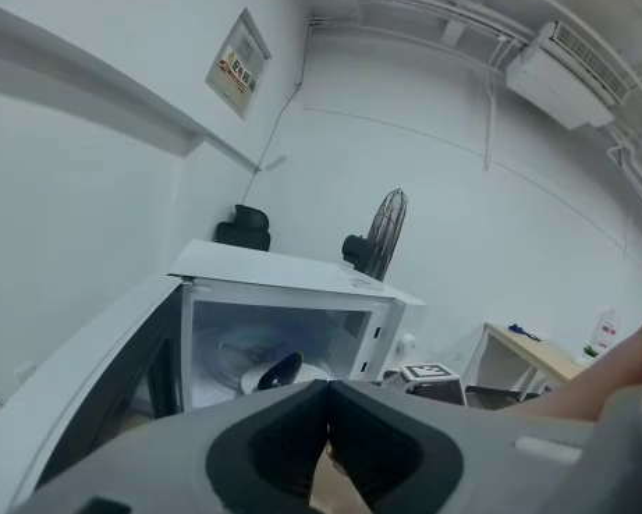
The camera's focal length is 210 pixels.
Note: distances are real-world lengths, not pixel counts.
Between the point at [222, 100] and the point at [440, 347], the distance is 2.46 m.
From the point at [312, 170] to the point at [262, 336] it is 1.51 m.
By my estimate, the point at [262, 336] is 0.49 m from the camera.
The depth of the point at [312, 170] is 1.70 m.
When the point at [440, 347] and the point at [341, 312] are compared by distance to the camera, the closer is the point at [341, 312].
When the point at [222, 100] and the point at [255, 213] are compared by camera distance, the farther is the point at [255, 213].
